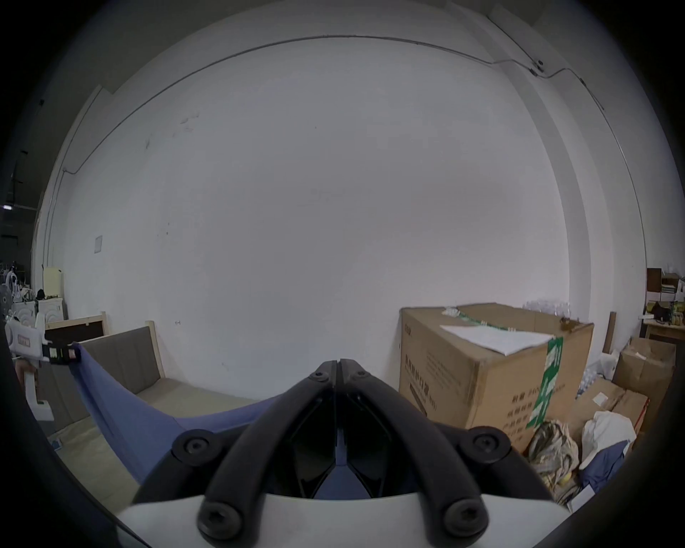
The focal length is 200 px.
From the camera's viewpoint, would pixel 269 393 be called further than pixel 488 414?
Yes

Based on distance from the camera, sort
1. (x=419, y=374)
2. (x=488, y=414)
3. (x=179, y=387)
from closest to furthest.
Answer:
(x=488, y=414) → (x=419, y=374) → (x=179, y=387)

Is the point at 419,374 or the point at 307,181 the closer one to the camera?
the point at 419,374

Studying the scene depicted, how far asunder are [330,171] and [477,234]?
31.05 inches

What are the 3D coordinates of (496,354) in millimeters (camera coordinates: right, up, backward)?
(308, -159, -311)

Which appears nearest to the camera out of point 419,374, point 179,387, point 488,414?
point 488,414

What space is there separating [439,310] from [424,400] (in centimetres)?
38.4

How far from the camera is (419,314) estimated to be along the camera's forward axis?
745 mm

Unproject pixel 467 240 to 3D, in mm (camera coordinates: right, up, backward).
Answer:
(603, 166, -855)

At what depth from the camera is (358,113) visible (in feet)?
2.904

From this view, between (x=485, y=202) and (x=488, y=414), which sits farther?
(x=485, y=202)

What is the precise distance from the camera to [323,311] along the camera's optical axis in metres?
0.896

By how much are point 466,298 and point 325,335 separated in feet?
2.273

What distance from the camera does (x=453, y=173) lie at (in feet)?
2.814

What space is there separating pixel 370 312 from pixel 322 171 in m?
0.701

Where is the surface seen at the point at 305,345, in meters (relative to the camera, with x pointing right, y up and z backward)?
(-0.175, -0.331, -0.900)

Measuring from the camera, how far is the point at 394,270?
0.880 meters

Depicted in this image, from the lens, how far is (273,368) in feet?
2.981

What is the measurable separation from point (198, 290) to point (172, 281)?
239 mm

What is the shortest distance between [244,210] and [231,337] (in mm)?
656

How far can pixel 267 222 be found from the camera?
0.910 meters

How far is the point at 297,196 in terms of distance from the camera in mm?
902

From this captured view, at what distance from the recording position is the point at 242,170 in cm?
92.2
